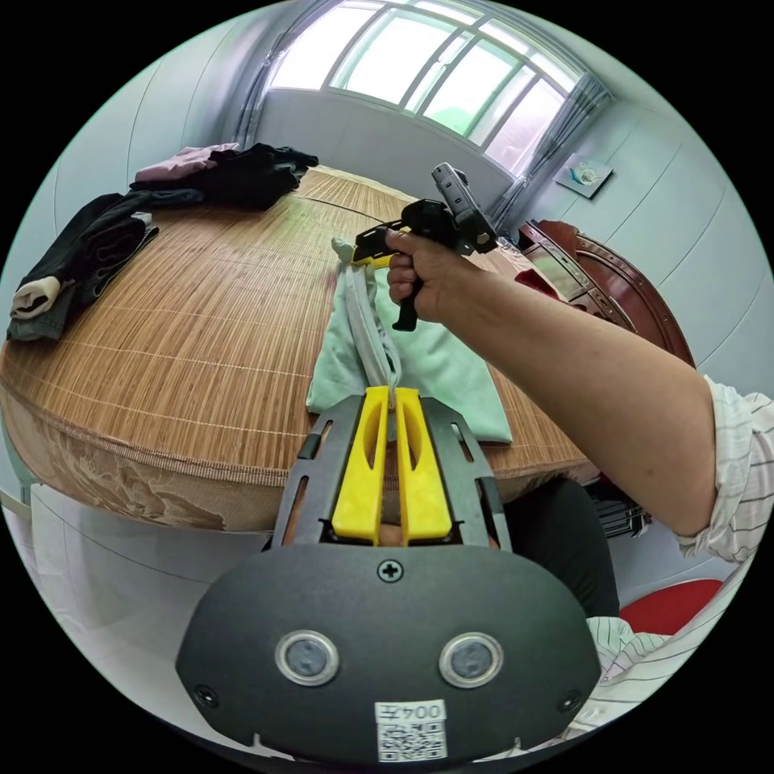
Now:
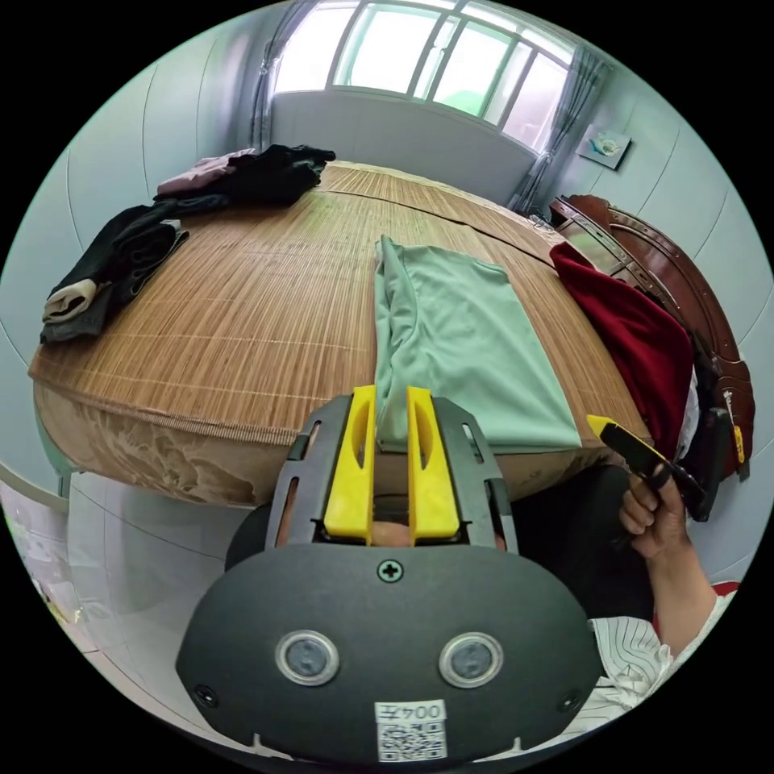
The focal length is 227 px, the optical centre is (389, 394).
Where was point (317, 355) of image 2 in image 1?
[287, 386]
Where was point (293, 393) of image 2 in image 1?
[263, 428]
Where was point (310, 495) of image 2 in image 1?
moved
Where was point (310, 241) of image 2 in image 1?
[283, 253]
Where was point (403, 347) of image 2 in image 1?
moved
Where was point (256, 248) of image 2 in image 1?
[226, 255]
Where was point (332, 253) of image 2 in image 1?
[304, 269]
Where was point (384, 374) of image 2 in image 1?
hidden
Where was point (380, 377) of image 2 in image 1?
hidden
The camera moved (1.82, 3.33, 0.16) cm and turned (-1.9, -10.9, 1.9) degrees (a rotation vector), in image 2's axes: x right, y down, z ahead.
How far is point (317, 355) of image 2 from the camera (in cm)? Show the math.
Same point in image 1: (287, 386)
Lens distortion: small
Without the rotation = (287, 386) rotated by (1.9, 10.9, -1.9) degrees = (335, 382)
Shift in y = 382 - 355 = 27 px
Pixels from centre = 382 - 394 = -12 px
Depth = (focal length * move down - pixels from centre * move ahead) / shift = (227 * 3.33 - (-12) * 0.16) / 27 = (755.91 - (-1.92)) / 27 = 757.83 / 27 = 28.1 cm
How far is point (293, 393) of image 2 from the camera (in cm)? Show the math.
Same point in image 1: (263, 428)
Lens distortion: too large to triangulate
Depth ~ 24.5 cm
